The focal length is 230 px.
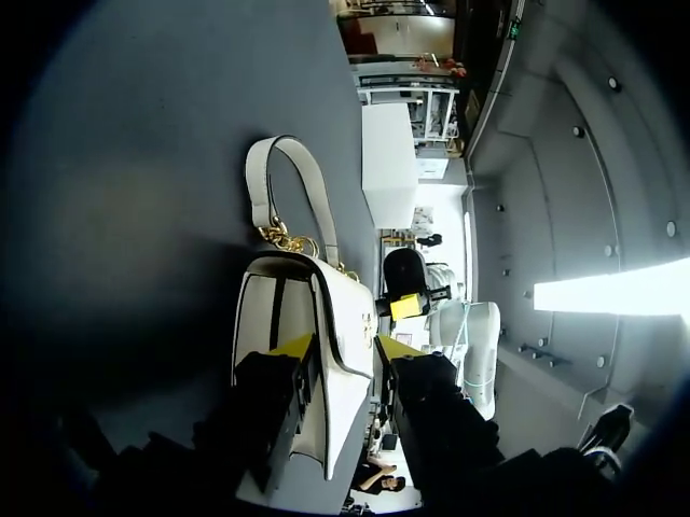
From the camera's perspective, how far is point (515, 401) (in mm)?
2554

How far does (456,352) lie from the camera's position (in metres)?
0.428

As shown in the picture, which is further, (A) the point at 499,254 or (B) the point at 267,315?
(A) the point at 499,254

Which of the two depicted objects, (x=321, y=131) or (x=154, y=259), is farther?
(x=321, y=131)

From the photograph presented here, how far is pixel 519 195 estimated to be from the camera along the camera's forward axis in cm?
306.4

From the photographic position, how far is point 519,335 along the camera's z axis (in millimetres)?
3048

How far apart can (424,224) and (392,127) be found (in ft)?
17.121

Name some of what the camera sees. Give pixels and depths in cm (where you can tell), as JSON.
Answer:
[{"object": "short strap", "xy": [312, 180], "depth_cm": 22.3}, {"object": "bag", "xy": [322, 323]}]

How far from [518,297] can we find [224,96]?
4.587m

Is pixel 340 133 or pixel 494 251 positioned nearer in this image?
pixel 340 133

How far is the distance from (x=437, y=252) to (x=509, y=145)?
304.8 centimetres

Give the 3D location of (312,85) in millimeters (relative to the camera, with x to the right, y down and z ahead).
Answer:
(-41, -217, 228)

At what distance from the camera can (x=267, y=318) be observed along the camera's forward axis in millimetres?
125

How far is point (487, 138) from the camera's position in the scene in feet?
11.459

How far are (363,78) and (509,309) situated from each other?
15.335ft

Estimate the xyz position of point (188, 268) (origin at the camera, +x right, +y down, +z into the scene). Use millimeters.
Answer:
(-73, 6, 89)

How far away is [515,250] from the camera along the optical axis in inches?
131.42

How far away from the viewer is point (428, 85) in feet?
7.506
